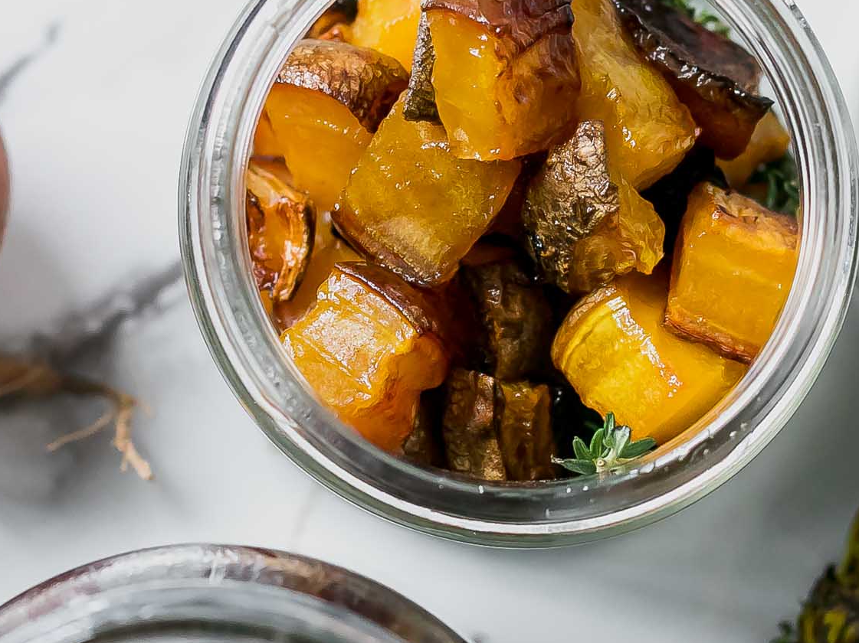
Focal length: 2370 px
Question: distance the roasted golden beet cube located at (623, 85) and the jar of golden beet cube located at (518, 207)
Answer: ~2.5 centimetres

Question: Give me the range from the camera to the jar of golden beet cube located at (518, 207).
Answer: ~33.1 centimetres

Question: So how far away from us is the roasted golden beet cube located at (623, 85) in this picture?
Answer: ~31.9 centimetres

